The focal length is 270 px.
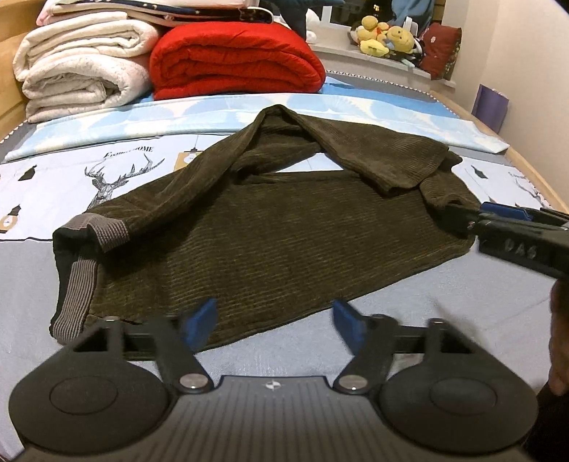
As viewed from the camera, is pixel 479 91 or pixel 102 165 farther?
pixel 479 91

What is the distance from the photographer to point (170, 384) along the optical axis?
0.191ft

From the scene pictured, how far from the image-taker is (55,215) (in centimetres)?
35.8

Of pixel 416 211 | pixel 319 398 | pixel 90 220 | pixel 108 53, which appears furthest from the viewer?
pixel 108 53

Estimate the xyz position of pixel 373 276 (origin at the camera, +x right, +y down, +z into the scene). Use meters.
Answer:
(0.113, 0.057, 0.332)

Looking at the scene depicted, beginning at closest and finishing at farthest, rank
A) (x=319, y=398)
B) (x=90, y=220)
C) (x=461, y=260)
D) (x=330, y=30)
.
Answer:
(x=319, y=398), (x=90, y=220), (x=461, y=260), (x=330, y=30)

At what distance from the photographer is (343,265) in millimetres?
340

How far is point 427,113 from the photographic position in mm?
977

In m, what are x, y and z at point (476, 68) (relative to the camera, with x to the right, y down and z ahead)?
(1.146, -0.969, 1.108)

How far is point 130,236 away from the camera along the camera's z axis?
0.271 metres

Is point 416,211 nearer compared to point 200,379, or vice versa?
point 200,379

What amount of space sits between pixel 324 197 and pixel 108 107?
746 millimetres

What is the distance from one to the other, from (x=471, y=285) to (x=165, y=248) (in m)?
0.444

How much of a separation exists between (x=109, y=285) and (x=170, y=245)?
95mm

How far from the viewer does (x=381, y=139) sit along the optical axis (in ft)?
1.969

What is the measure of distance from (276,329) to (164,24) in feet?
3.141

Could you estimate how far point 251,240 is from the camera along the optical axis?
1.152 ft

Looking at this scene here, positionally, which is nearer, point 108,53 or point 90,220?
point 90,220

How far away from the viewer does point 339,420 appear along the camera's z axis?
48 mm

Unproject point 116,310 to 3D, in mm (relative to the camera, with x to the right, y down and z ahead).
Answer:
(-184, 87, 252)

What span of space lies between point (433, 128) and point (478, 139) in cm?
25.3

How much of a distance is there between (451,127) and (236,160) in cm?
92.7

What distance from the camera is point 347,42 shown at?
169.5 centimetres
